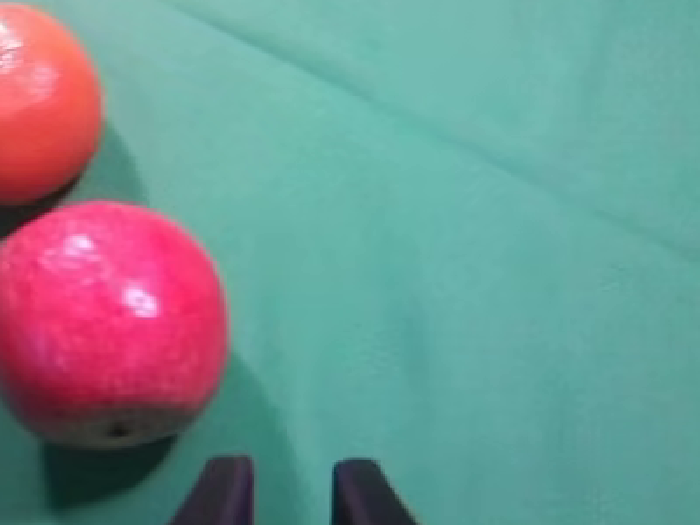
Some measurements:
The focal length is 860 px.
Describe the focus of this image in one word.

Blurry

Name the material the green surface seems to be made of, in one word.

Fabric

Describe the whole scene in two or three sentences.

Two shiny, rounded objects, one pinkish-red and one orange-red, rest on a green cloth-like surface at the left side of the view. The orange-red one is cut off by the edge of the photo. Two dark gripper tips poke in at the bottom, and the rest of the surface is empty apart from a crease.

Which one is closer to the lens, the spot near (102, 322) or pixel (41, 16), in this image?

the spot near (102, 322)

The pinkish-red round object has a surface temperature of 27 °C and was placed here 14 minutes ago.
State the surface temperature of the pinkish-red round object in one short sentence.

Its surface temperature is 27 °C.

